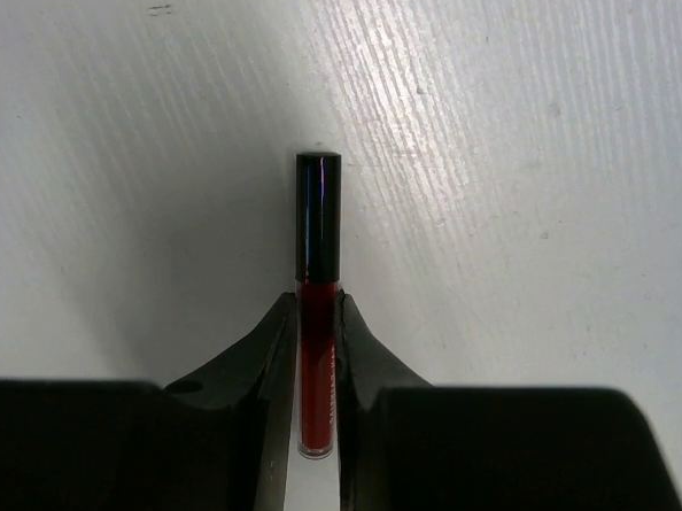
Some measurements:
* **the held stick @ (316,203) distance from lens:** 130 millimetres.
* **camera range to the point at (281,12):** 127 millimetres.
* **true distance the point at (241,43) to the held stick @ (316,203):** 51 millimetres.
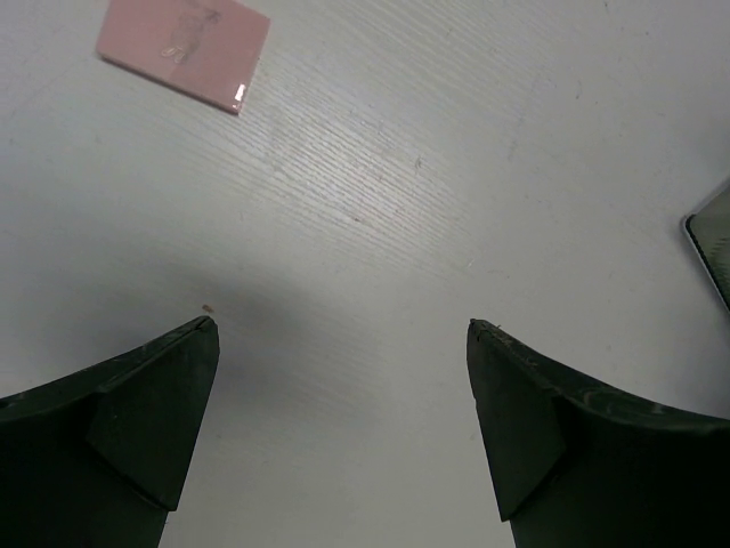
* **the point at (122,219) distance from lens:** 242 millimetres.
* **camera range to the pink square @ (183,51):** 233 millimetres.
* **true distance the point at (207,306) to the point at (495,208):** 190 millimetres.
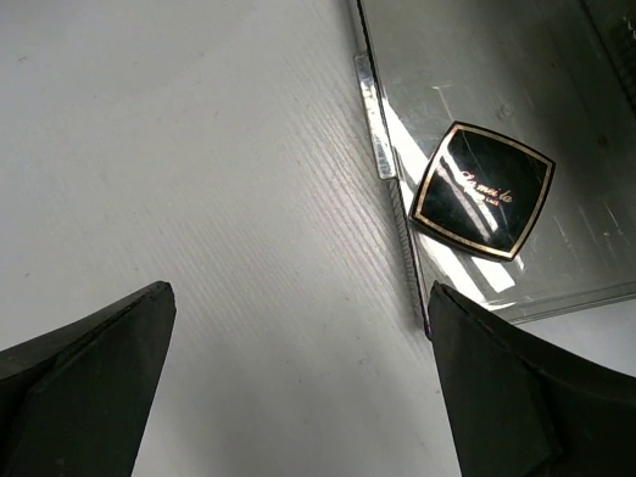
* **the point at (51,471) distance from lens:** 83 millimetres.
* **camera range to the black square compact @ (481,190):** 264 millimetres.
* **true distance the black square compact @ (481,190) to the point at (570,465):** 213 millimetres.
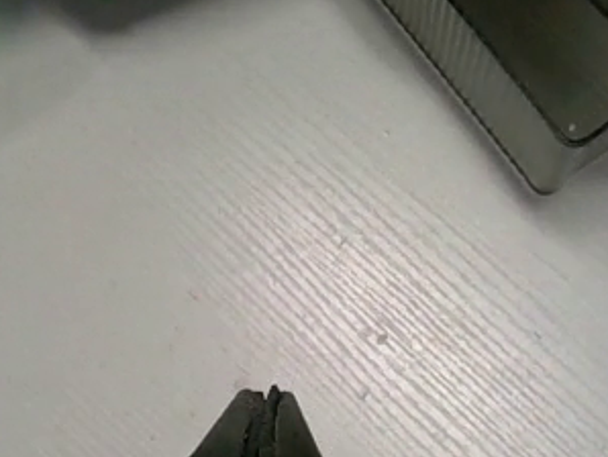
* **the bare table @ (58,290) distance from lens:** 319 millimetres.
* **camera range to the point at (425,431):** 288 millimetres.
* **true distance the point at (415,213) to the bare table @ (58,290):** 145 millimetres.
